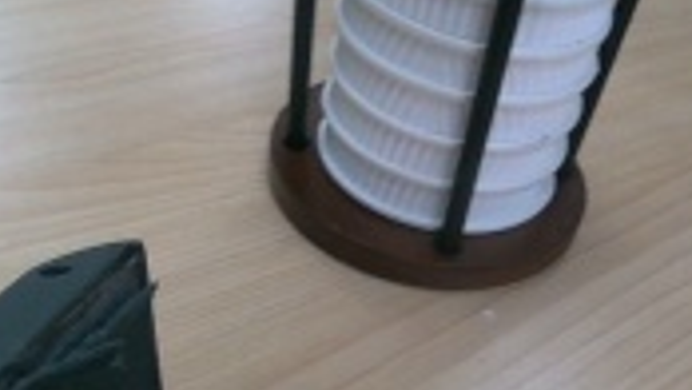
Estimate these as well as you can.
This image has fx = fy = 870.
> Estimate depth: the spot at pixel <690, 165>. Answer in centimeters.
33.3 centimeters, roughly.
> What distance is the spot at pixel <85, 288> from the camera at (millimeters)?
I'd say 89 millimeters.
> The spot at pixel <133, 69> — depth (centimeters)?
33.1 centimeters or so.
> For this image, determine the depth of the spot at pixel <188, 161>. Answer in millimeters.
291 millimeters or so.
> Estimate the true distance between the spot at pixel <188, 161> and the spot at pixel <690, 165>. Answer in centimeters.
The distance is about 19.1 centimeters.
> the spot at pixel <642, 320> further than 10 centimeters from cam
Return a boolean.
True
